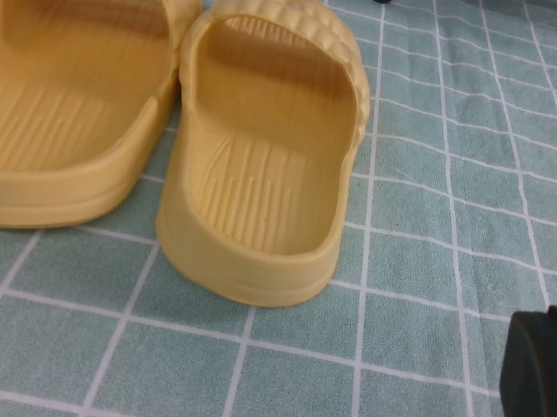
Input: Of the point at (209, 118) and the point at (121, 396), which has the smaller depth?
Output: The point at (121, 396) is closer to the camera.
Input: Is the point at (226, 385) in excess of 40 centimetres from the lens?
Output: no
Input: Determine whether the point at (25, 396) is located at a distance greater than 40 centimetres from the camera.
Output: no
Input: I need to know if the point at (54, 148) is closer than 20 centimetres to the camera.
Output: no
Input: Checking: how far is the point at (155, 184) from my camera right now?
Output: It's about 27.5 centimetres away.
Input: please estimate depth for the point at (93, 312)
Output: That's 22.1 centimetres.
Input: What's the length of the vector from the point at (226, 385) to the point at (209, 118)?
Output: approx 14.0 centimetres
